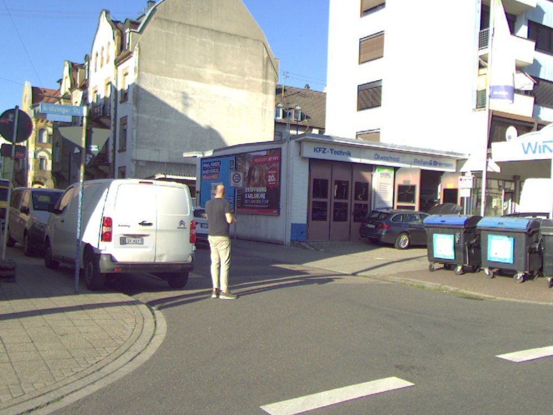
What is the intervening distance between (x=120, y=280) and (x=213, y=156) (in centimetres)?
1649

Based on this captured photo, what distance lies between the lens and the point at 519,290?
11.5 m

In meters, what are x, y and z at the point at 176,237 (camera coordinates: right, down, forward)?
(-1.81, 0.52, 9.57)

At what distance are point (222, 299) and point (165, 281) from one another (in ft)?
6.66

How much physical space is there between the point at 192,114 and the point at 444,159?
67.2 ft

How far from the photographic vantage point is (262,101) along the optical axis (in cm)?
4365

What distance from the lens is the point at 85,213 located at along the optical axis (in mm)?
9431

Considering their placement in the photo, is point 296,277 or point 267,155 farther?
point 267,155

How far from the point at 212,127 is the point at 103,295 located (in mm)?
33708

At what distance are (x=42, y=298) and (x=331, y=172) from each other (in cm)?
1618

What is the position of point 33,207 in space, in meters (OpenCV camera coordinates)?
(-6.67, -0.01, 14.30)

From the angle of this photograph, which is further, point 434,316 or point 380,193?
point 380,193

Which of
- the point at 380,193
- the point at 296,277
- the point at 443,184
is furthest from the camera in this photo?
the point at 443,184

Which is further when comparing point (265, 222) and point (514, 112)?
point (514, 112)

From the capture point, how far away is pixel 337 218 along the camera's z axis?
894 inches

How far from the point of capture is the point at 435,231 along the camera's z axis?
14422 millimetres

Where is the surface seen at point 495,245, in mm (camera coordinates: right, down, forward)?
(5178, 867, 13288)

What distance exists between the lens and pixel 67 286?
8784 mm

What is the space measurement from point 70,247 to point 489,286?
8.70 metres

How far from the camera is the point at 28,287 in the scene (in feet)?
27.0

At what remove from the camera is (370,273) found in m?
13.9

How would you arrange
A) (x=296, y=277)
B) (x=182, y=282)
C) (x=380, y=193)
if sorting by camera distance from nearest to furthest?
(x=182, y=282), (x=296, y=277), (x=380, y=193)

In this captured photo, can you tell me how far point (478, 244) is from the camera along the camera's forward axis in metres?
13.6
